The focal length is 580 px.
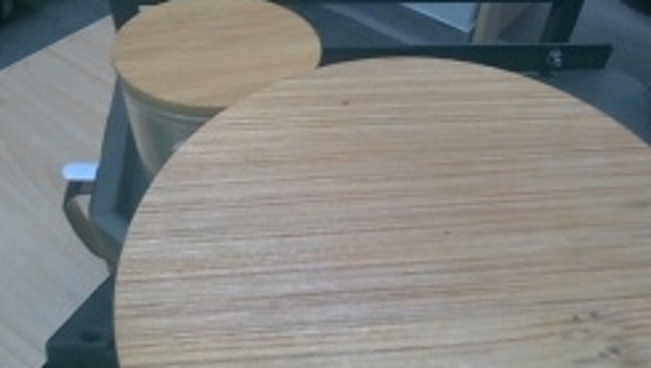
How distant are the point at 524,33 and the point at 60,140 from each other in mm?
1619

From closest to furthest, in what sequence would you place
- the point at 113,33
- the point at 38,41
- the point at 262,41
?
the point at 262,41
the point at 113,33
the point at 38,41

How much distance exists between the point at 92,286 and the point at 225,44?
0.23 m

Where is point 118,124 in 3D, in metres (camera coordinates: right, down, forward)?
(-0.085, -0.024, 0.243)

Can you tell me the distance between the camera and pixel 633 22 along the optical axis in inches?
70.54

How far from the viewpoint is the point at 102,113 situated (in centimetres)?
47.5

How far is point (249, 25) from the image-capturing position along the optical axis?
0.19m

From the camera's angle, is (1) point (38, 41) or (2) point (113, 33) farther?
(1) point (38, 41)

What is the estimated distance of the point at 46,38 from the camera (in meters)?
1.58

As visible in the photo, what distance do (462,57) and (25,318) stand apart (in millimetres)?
295

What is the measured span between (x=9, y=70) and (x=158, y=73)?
40.4 centimetres

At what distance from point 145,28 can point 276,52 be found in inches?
1.67

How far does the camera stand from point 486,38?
67.78 inches

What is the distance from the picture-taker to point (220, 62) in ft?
0.58

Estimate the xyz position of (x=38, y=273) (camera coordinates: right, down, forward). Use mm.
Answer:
(-181, 57, 366)

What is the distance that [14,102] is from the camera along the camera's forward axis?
477 millimetres

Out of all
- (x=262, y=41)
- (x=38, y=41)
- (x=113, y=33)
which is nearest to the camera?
(x=262, y=41)

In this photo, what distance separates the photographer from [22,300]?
353 millimetres

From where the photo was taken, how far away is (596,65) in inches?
12.55

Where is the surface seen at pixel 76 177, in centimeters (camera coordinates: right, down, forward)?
(-11.5, -0.3, 27.2)

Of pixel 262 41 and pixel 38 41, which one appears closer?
pixel 262 41

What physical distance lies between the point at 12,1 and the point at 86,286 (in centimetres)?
159.7
